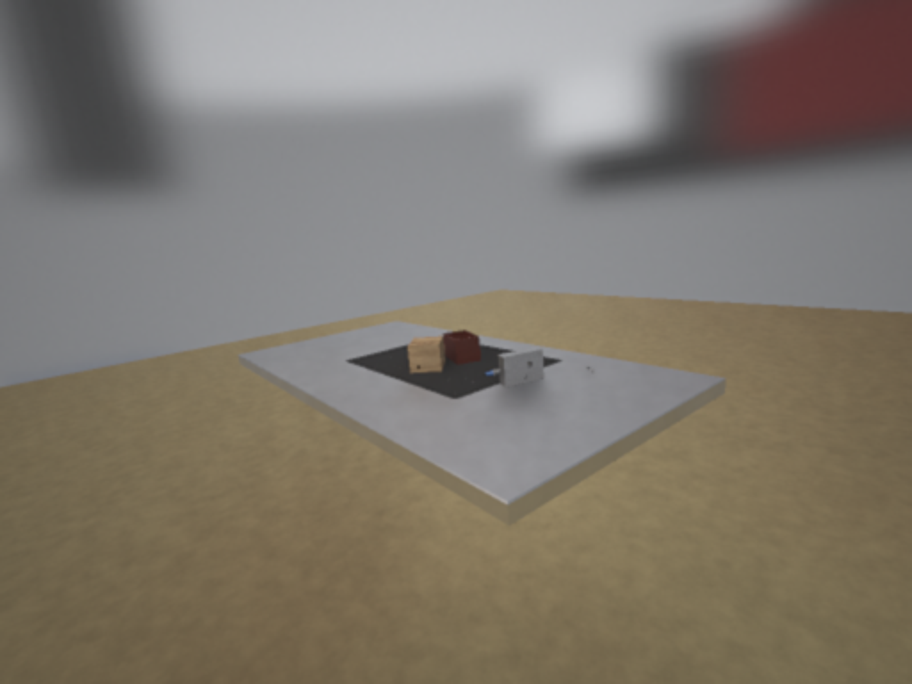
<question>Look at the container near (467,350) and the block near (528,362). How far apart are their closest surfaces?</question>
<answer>17.4 centimeters</answer>
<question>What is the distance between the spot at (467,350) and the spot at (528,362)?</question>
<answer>18.7 centimeters</answer>
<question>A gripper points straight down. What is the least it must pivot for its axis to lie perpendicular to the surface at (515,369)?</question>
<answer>89 deg</answer>
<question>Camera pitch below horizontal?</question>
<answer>13 deg</answer>
